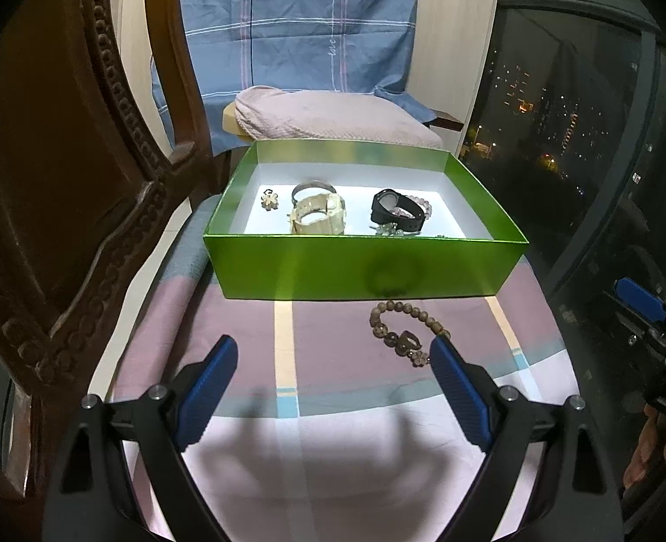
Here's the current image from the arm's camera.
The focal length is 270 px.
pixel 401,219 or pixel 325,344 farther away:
pixel 401,219
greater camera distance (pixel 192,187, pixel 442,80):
pixel 442,80
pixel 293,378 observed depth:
7.2 in
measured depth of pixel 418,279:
8.7 in
